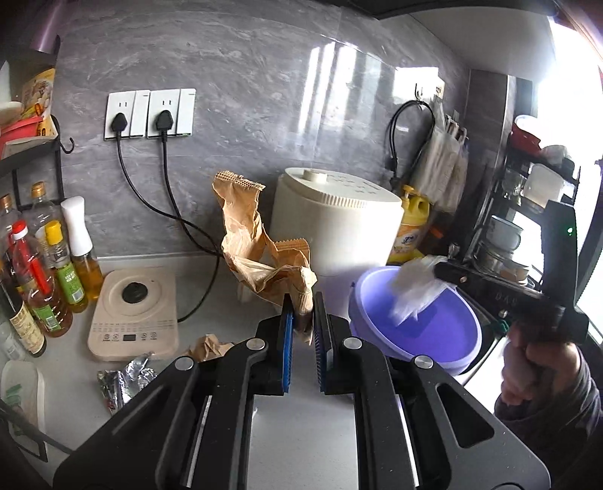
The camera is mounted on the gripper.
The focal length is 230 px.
(1) Work out how far the hotplate at (134, 313) is from the camera's viewpoint. Use a full sentence.
Solution: From where the picture was taken, the hotplate at (134, 313) is about 0.31 m away.
(2) How far from the camera would you say the brown paper wad at (207, 345) is? Use a full sentence.
Solution: The brown paper wad at (207, 345) sits 0.24 m from the camera.
(3) Q: distance between the spot at (198, 330) and the hotplate at (134, 313)? Use a full sentence.
Solution: The direct distance between the spot at (198, 330) and the hotplate at (134, 313) works out to 0.12 m.
